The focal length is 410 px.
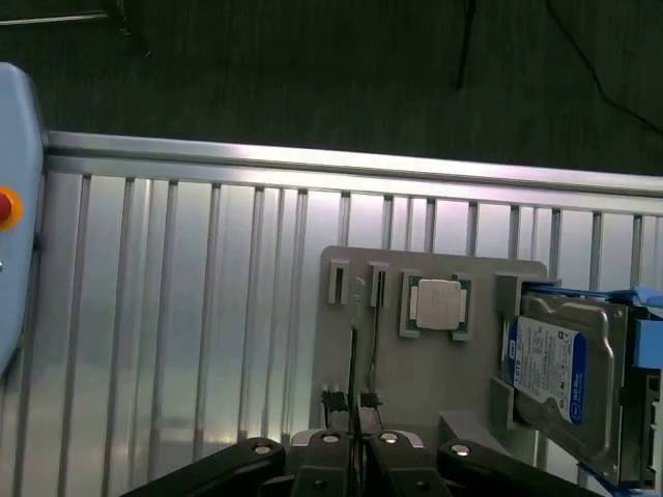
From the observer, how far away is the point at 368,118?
1.23 meters

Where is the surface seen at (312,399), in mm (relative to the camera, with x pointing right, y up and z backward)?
(-16, -131, -367)

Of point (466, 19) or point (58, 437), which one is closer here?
point (58, 437)

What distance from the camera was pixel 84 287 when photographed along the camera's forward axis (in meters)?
0.37

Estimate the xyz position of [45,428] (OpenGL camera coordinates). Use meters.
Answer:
(-0.257, -0.158, -0.363)

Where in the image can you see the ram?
[354, 343]

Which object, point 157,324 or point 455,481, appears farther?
point 157,324

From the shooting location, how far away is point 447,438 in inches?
14.17

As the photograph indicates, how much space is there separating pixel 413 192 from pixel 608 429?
232 mm

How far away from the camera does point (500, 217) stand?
38.1cm

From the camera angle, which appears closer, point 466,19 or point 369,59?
point 466,19

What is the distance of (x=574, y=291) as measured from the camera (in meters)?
0.28

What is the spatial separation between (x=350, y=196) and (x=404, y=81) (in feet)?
3.30

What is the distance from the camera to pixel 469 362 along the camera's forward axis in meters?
0.37

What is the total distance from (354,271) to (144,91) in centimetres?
114.1

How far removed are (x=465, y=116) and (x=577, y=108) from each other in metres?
0.36

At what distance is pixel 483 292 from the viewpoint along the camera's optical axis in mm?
371

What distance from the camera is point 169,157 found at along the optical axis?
37.9 centimetres

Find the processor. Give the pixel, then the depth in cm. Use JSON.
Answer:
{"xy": [435, 304], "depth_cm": 35.6}
